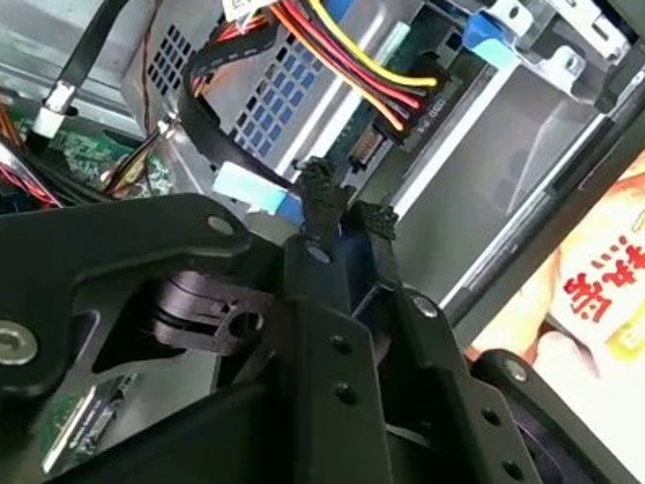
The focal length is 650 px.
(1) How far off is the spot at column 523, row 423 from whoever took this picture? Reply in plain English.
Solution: The spot at column 523, row 423 sits about 111 millimetres away.
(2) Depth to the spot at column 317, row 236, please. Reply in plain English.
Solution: Roughly 130 millimetres.
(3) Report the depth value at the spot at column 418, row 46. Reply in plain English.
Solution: That's 185 millimetres.
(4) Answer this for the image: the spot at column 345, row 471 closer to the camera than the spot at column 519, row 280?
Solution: Yes
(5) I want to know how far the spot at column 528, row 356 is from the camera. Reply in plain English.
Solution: 732 millimetres.
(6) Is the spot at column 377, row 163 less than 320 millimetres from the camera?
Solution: Yes
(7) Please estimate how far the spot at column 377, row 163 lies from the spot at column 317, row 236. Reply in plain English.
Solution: Estimated: 76 millimetres.
